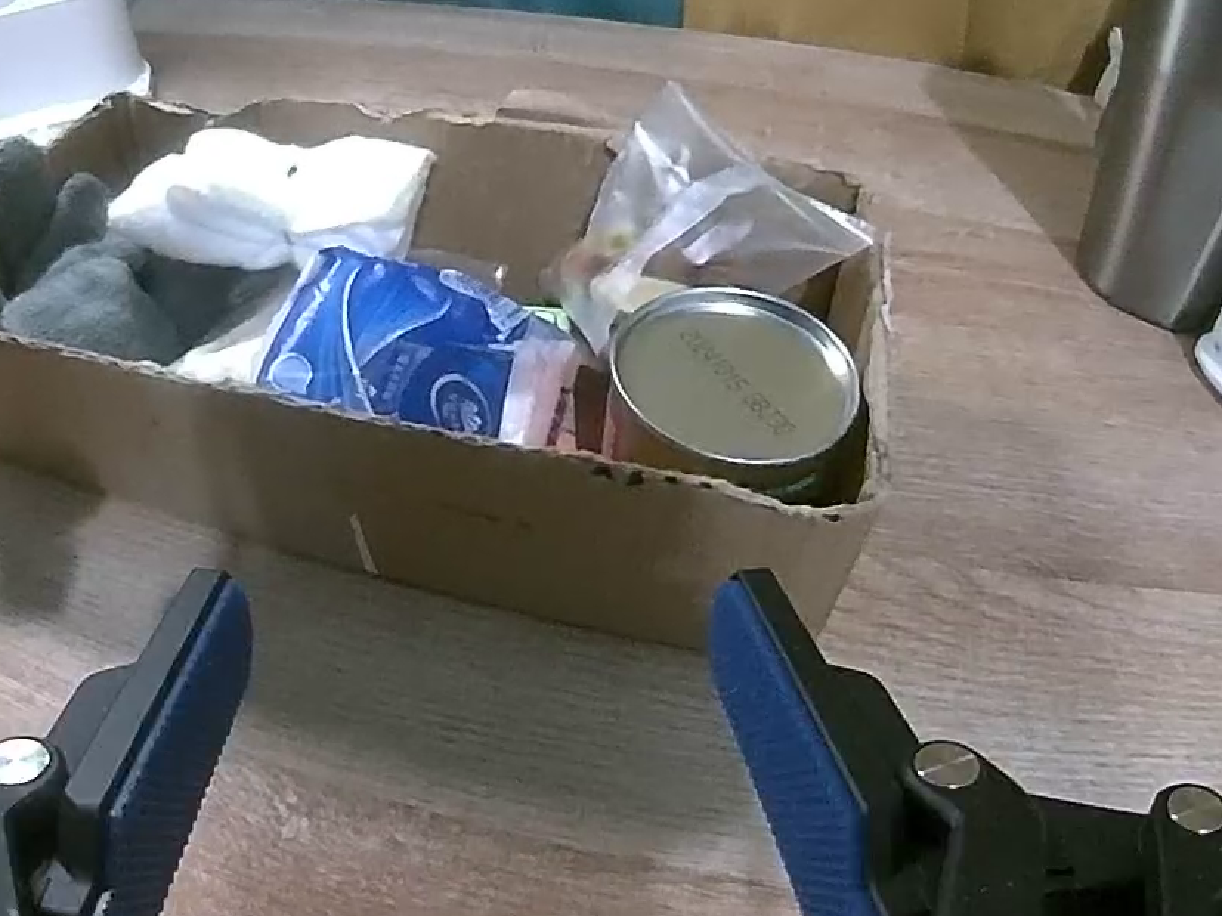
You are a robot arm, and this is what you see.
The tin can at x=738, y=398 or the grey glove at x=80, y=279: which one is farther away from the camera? grey glove
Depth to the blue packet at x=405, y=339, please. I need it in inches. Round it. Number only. 9
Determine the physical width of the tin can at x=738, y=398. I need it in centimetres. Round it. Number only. 6
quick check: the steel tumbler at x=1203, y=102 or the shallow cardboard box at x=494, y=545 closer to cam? shallow cardboard box
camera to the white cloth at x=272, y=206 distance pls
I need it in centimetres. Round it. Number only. 25
